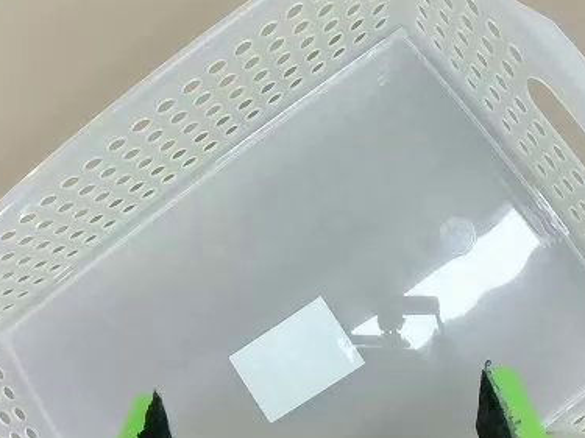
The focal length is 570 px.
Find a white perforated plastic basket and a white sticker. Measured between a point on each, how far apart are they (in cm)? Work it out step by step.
White perforated plastic basket: at (345, 151), depth ~ 25.1 cm
White sticker: at (308, 351), depth ~ 24.1 cm
Gap across the image ~ 8.9 cm
Depth gap = 25.1 - 24.1 = 1.0 cm
Distance = sqrt(gap across the image**2 + depth gap**2) = sqrt(8.9**2 + 1.0**2) = 9.0 cm
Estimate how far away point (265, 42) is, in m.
0.21
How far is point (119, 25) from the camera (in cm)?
27.4
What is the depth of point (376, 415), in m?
0.23
